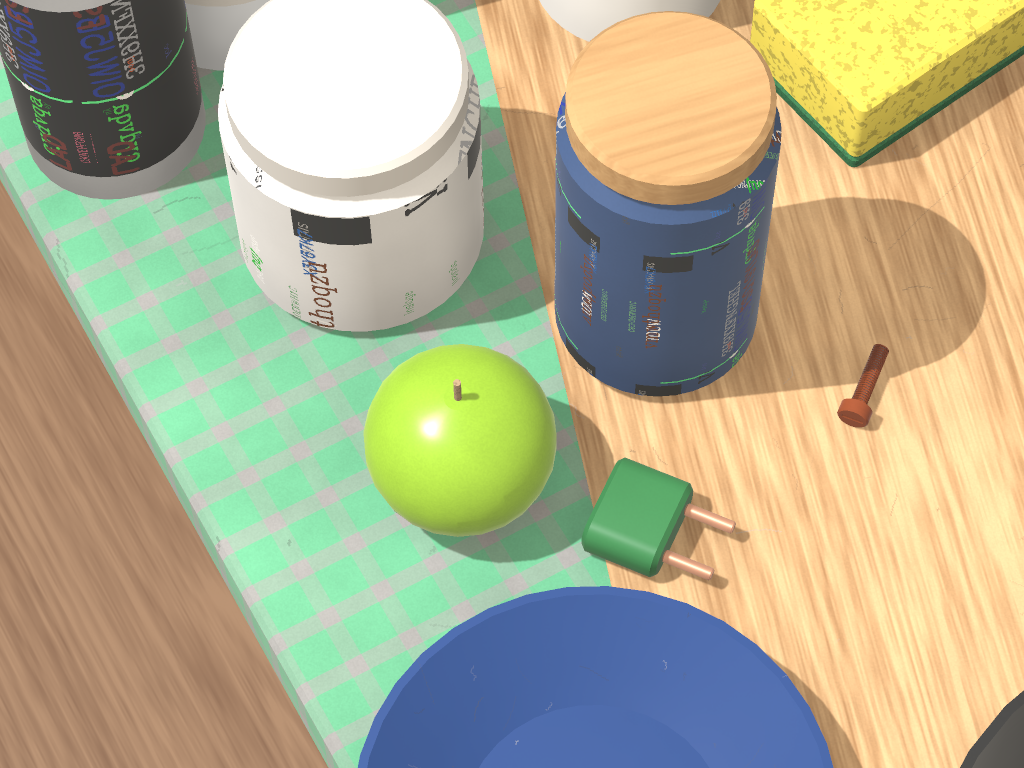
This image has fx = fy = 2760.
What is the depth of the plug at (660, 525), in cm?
95.6
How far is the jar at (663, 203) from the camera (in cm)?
89.0
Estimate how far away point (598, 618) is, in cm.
90.4
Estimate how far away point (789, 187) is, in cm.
100.6
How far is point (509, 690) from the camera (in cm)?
90.2
